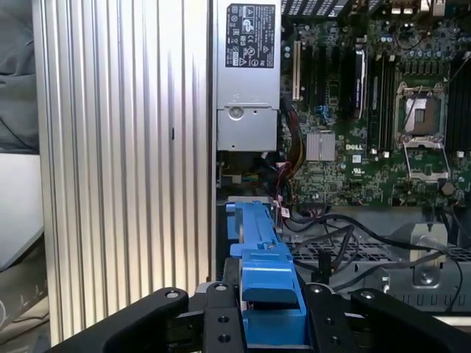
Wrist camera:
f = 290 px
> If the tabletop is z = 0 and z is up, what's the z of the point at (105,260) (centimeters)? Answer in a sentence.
It's 0.0 cm up.
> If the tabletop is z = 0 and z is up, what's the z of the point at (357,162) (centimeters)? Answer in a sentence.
Its height is 2.7 cm.
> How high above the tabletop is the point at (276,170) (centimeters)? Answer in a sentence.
Its height is 9.2 cm.
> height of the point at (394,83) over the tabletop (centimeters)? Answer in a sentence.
Its height is 3.0 cm.
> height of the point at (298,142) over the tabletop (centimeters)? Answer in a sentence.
It's 10.0 cm up.
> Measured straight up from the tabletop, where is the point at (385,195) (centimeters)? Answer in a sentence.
It's 2.3 cm up.
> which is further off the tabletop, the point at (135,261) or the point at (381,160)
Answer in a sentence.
It's the point at (381,160).
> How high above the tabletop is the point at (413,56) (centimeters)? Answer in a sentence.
It's 3.5 cm up.
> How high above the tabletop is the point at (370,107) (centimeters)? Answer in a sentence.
Its height is 3.1 cm.
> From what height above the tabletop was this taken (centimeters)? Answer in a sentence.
It's 49.5 cm up.
